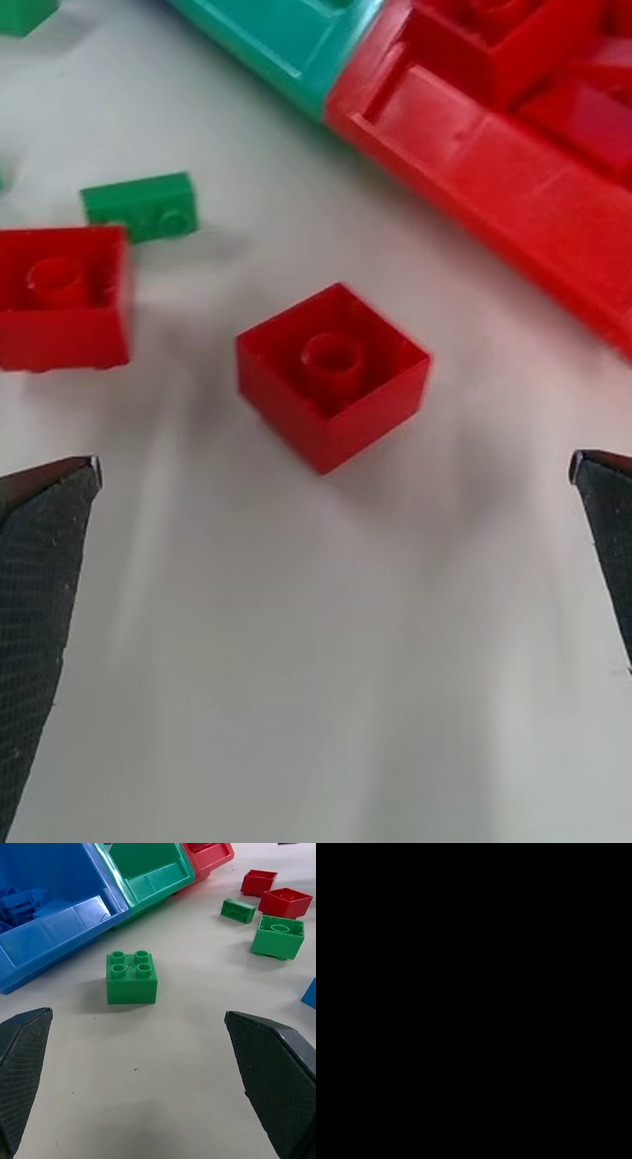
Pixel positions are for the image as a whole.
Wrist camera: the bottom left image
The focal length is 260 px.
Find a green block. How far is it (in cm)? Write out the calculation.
Location: (132, 976)
Endpoints: (106, 977), (157, 977)
Span in pixels = 157 - 106 = 51 px
Actual span ≈ 3.1 cm
Distance from the camera = focal length * actual span / span in pixels = 260 * 3.1 / 51 = 15.8 cm
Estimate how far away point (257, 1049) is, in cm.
8.1
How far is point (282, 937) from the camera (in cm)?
19.2
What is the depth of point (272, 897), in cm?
24.5
